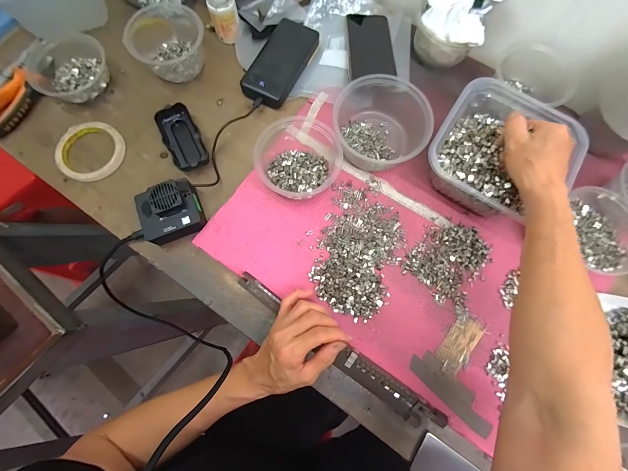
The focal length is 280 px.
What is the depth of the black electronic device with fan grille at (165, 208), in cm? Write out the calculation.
Edges: (139, 222), (199, 200)
True size: about 9.0 cm
Apparent size = sqrt((199 - 139)^2 + (222 - 200)^2) = 64 px
Distance = focal length * true size / apparent size = 280 * 9.0 / 64 = 39.4 cm
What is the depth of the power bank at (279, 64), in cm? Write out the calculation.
Edges: (300, 24), (253, 101)
True size: about 15.1 cm
Apparent size = sqrt((300 - 253)^2 + (101 - 24)^2) = 90 px
Distance = focal length * true size / apparent size = 280 * 15.1 / 90 = 47.0 cm
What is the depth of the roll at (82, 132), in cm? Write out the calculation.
Edges: (54, 151), (126, 151)
True size: about 11.2 cm
Apparent size = 126 - 54 = 72 px
Distance = focal length * true size / apparent size = 280 * 11.2 / 72 = 43.6 cm
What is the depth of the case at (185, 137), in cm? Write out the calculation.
Edges: (168, 106), (195, 168)
True size: about 10.7 cm
Apparent size = sqrt((195 - 168)^2 + (168 - 106)^2) = 68 px
Distance = focal length * true size / apparent size = 280 * 10.7 / 68 = 44.1 cm
